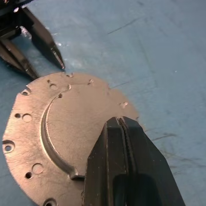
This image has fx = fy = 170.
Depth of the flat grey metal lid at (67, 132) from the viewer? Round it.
4 in
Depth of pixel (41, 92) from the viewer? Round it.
4 in
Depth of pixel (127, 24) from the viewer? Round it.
10 in
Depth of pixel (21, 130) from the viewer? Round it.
4 in
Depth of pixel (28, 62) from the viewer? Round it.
7 in
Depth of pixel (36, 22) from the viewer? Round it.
7 in
